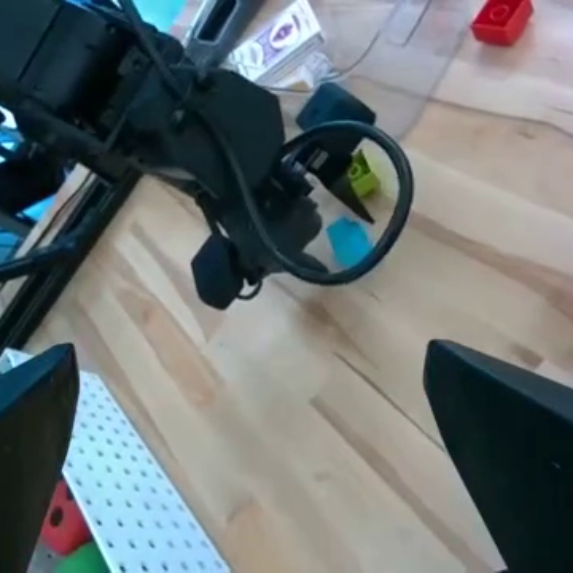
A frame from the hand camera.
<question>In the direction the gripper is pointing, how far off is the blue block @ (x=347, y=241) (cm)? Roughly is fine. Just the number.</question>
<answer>31</answer>
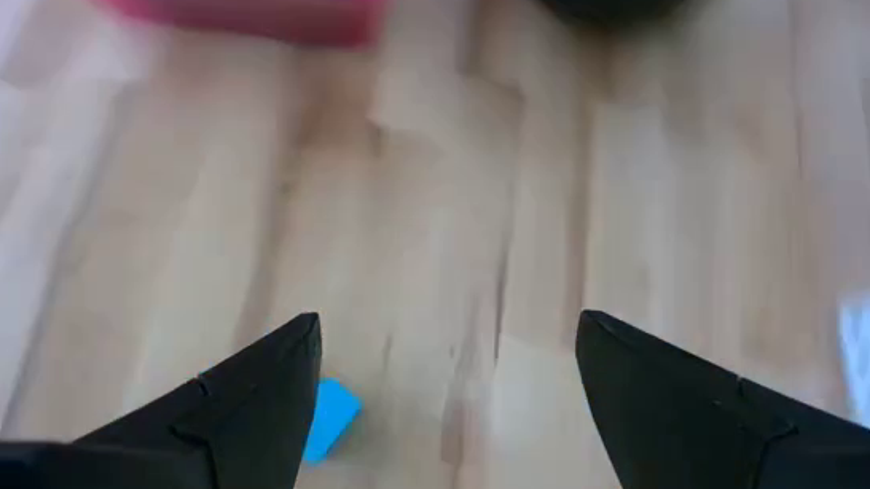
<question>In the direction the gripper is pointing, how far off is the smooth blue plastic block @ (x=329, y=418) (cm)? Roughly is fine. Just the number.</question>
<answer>8</answer>
